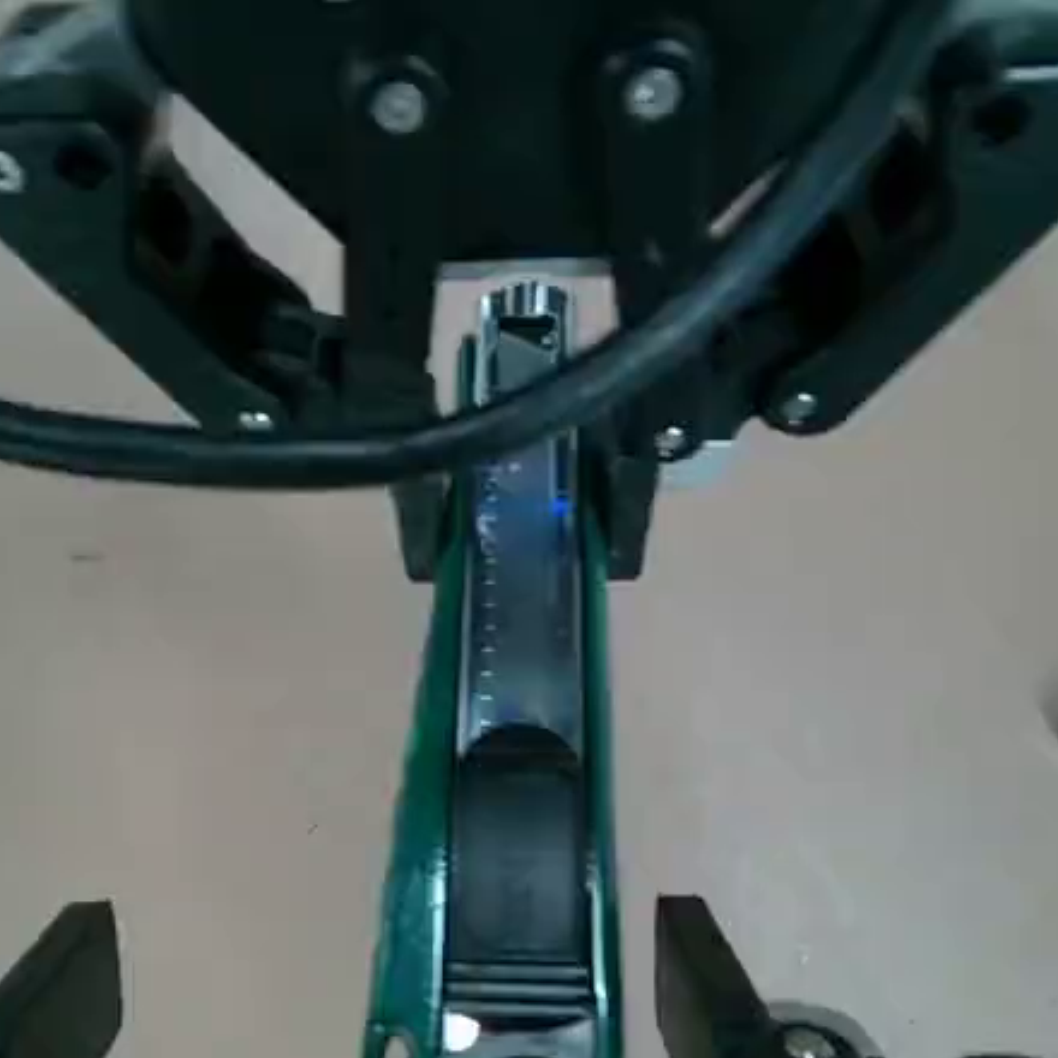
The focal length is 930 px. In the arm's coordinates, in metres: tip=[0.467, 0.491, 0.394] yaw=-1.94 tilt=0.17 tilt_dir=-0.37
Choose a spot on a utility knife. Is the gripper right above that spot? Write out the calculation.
Utility knife: pixel (501, 794)
Spot straight below the gripper: (394, 904)
Offset right in the image ≈ 0.017 m
Offset up in the image ≈ 0.022 m
Image right, in the arm's axes = (cos(yaw), sin(yaw)) = (cos(-1.94), sin(-1.94)) = (-0.361, -0.933)
Image up, in the arm's axes = (-sin(yaw), cos(yaw)) = (0.933, -0.361)
Move = offset right * image right + offset up * image up = 0.017 * (-0.361, -0.933) + 0.022 * (0.933, -0.361) = (0.014, -0.024) m
Target = tip + move = (0.467, 0.491) + (0.014, -0.024) = (0.481, 0.467) m
Distance to move = sqrt(0.014^2 + (-0.024)^2) = 0.028 m
Lined up (within 0.02 m)? 0.028 >= 0.02, so no
